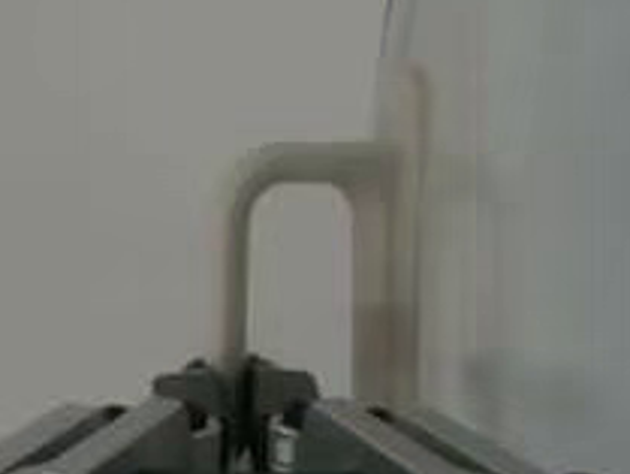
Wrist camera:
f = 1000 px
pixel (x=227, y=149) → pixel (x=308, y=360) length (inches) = 4.5
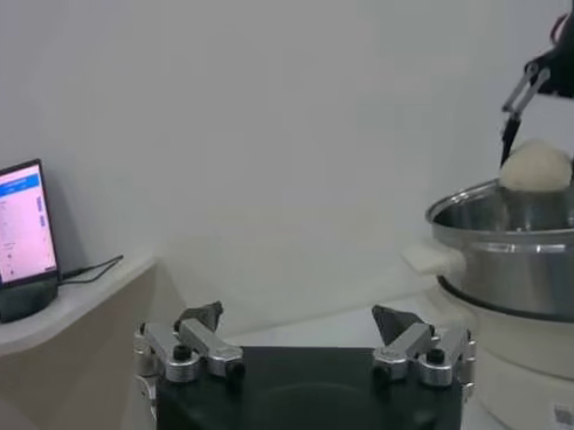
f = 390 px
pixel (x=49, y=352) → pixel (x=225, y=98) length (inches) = 27.6
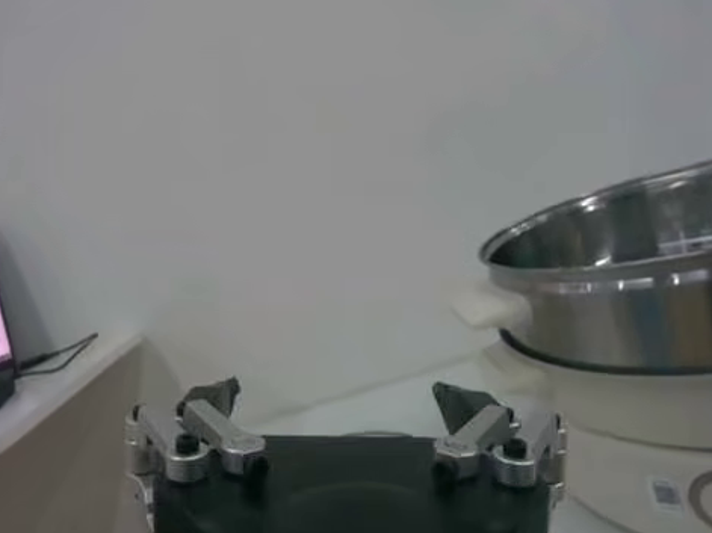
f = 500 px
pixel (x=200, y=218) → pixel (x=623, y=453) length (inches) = 23.9
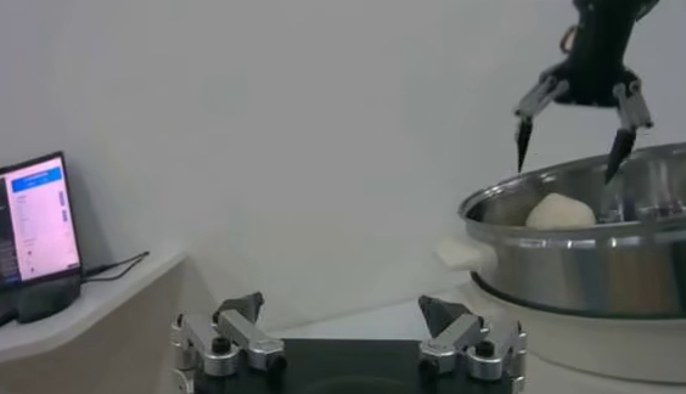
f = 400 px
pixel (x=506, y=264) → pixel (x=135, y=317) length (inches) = 30.5
